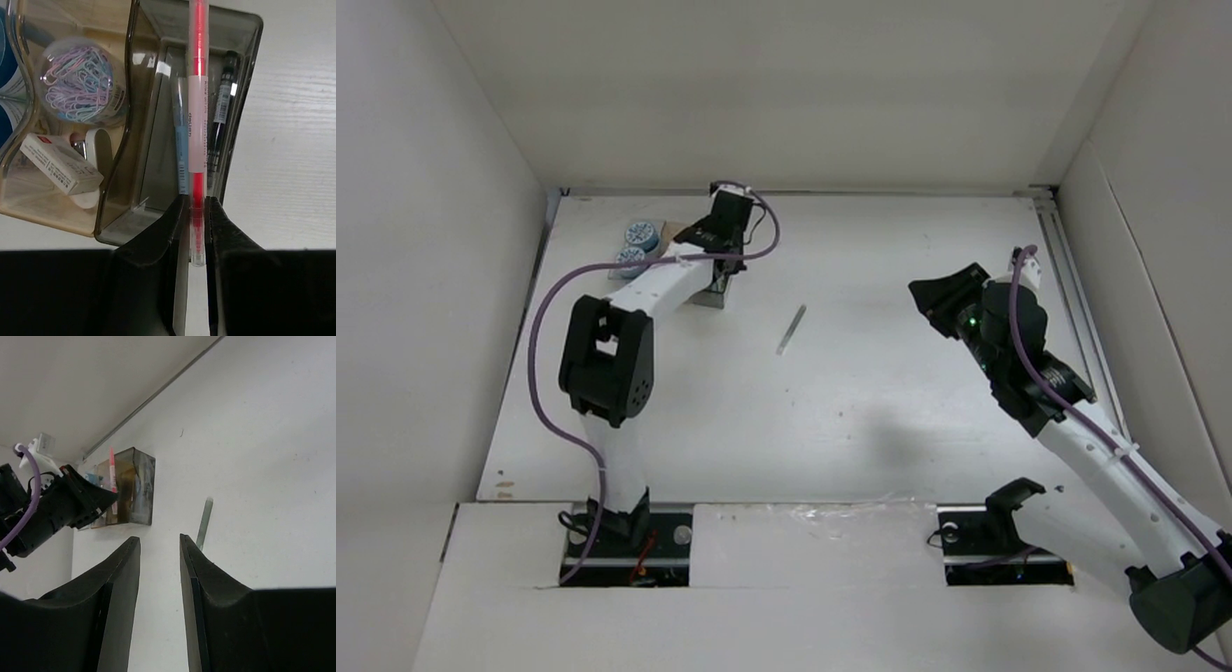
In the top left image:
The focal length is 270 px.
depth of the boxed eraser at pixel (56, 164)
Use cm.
19.0 cm.
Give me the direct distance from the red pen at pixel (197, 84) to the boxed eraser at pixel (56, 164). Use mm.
120 mm.
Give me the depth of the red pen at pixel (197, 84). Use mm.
137 mm.
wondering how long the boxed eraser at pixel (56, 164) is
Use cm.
6.0 cm.
